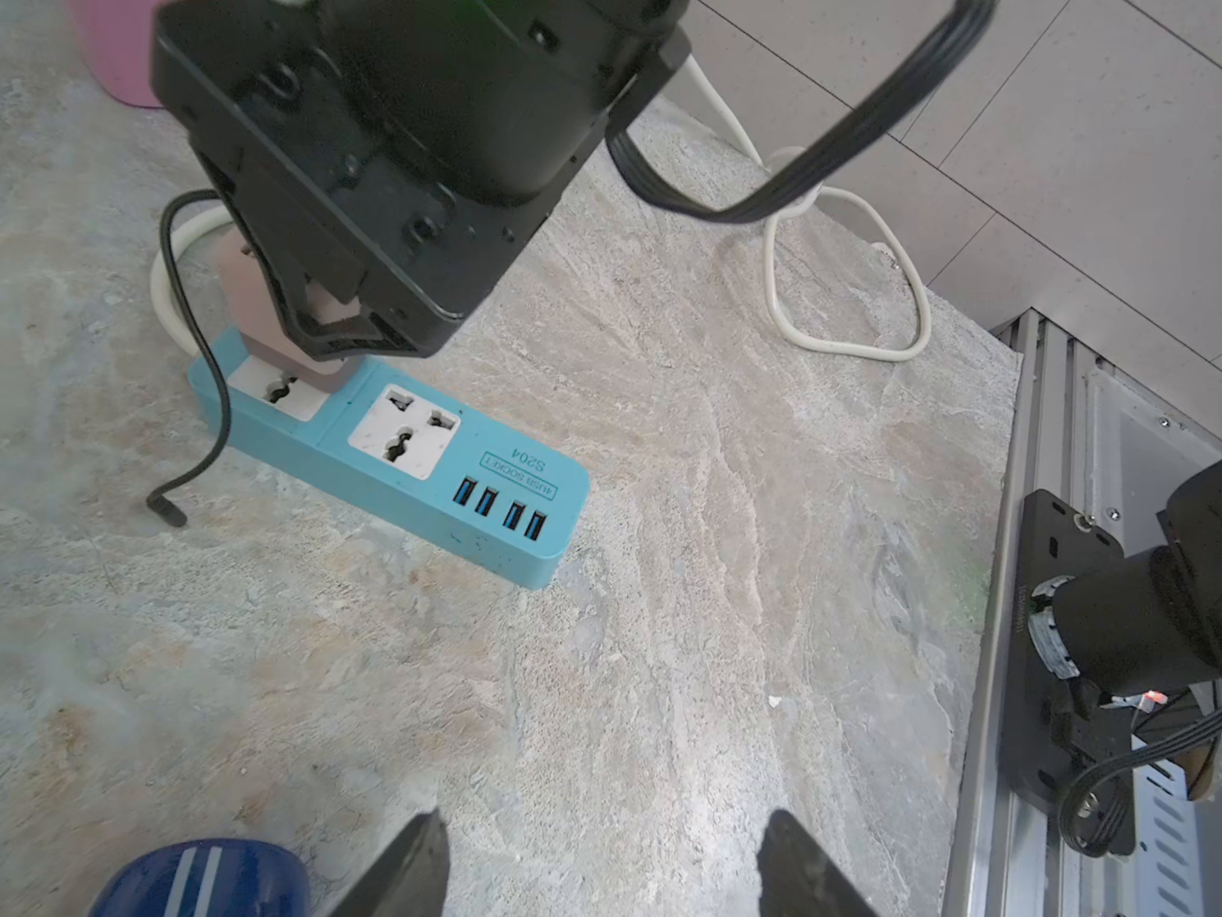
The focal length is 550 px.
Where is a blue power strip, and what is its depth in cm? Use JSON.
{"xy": [499, 497], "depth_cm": 22.3}
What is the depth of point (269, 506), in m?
0.217
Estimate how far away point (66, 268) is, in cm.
23.1
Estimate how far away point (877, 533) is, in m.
0.323
